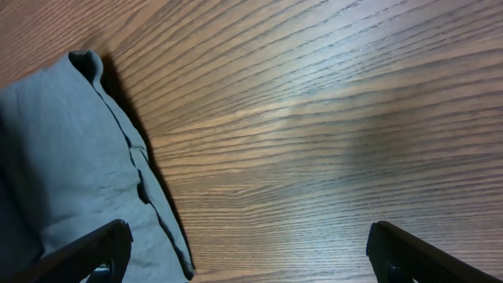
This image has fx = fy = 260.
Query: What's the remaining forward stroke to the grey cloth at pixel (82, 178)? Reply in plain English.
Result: The forward offset of the grey cloth at pixel (82, 178) from the gripper's fingertips along the approach axis is 7.1 inches.
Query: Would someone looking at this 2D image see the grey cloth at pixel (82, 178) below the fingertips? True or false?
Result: False.
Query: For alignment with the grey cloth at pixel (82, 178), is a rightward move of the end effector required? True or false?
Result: False
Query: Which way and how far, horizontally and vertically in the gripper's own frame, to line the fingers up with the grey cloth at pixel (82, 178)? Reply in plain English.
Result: Aligning the claw with the grey cloth at pixel (82, 178) in the gripper frame takes 7.8 inches left and 3.7 inches down.
